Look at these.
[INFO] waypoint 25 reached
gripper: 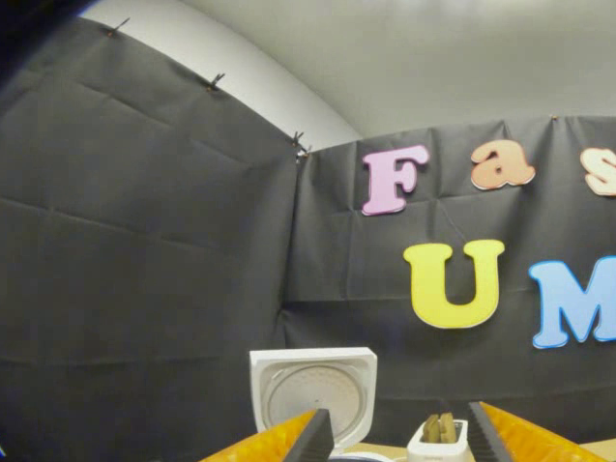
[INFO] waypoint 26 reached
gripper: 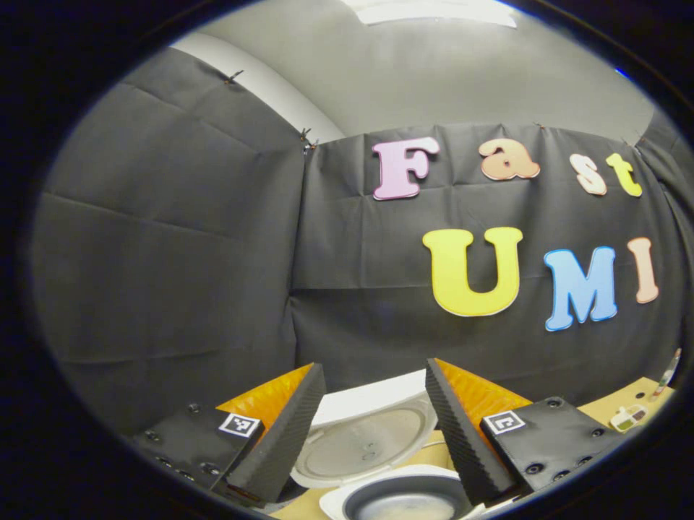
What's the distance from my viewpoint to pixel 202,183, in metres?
0.62 metres
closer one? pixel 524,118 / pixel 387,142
pixel 387,142
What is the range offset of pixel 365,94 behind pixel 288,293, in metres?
1.03 metres
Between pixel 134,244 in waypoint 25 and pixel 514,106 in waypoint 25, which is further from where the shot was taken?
pixel 514,106 in waypoint 25
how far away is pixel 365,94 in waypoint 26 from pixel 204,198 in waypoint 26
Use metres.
2.42 metres
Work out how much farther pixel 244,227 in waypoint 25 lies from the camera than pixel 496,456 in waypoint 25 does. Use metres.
1.21 metres
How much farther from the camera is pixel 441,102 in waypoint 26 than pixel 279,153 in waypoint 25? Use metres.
0.26 metres
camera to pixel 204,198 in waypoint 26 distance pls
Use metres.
0.63 metres
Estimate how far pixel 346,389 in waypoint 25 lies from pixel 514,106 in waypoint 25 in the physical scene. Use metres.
3.07 metres
